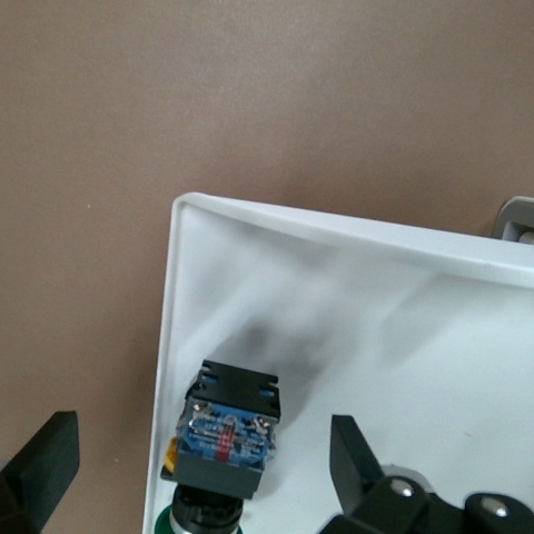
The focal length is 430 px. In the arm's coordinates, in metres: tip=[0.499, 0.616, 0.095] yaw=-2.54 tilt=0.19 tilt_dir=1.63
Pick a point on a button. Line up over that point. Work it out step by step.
Button: at (228, 429)
Spot straight below the gripper: (208, 425)
Error right in the picture ≈ 0.008 m
Error up in the picture ≈ -0.001 m
Picture right, in the arm's axes = (cos(yaw), sin(yaw)) = (cos(-2.54), sin(-2.54)) = (-0.824, -0.566)
Picture up, in the arm's axes = (-sin(yaw), cos(yaw)) = (0.566, -0.824)
Move = error right * picture right + error up * picture up = 0.008 * (-0.824, -0.566) + (-0.001) * (0.566, -0.824) = (-0.007, -0.004) m
Goal = tip + move = (0.499, 0.616) + (-0.007, -0.004) = (0.492, 0.612) m
Distance to move = sqrt((-0.007)^2 + (-0.004)^2) = 0.008 m
Lined up before the move (within 0.02 m)? 0.008 < 0.02, so yes
